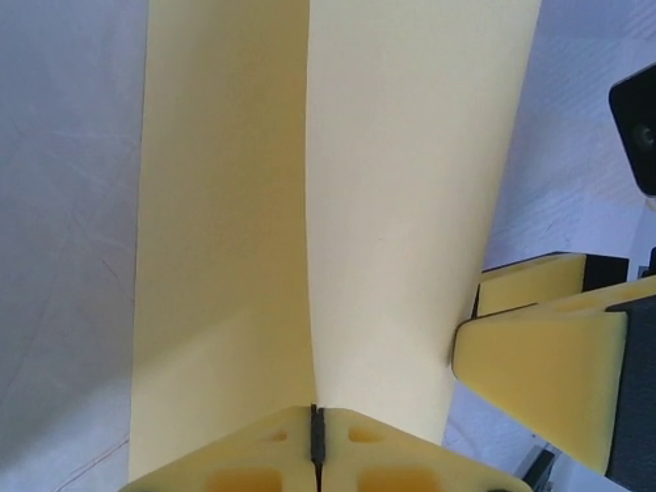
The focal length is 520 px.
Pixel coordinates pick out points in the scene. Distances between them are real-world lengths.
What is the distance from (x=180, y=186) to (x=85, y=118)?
2.1 centimetres

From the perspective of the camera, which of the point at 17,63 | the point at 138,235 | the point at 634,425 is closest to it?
the point at 17,63

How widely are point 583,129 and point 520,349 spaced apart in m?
0.204

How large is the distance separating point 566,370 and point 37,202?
10.9 cm

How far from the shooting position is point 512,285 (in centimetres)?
18.0

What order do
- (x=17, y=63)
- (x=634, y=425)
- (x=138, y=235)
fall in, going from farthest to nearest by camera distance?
1. (x=634, y=425)
2. (x=138, y=235)
3. (x=17, y=63)

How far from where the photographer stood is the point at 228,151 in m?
0.095

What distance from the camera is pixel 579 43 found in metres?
0.237

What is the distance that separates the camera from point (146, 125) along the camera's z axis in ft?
0.276

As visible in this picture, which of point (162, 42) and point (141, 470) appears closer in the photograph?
point (162, 42)

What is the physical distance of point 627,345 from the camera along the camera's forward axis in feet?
0.358

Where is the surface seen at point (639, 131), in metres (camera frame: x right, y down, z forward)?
(0.105, -0.039, 0.175)

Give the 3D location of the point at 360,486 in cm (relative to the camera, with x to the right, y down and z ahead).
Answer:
(0.4, 3.1, 6.6)

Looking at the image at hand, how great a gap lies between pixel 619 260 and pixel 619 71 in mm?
174

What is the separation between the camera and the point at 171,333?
0.100 m

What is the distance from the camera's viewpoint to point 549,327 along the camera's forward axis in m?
0.117

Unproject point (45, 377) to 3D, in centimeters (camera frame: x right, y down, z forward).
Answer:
(-4.7, 2.2, 8.3)

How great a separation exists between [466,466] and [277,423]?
0.097ft

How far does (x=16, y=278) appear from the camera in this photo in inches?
2.96

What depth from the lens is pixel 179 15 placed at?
0.271 ft

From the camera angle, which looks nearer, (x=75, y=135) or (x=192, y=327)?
(x=75, y=135)
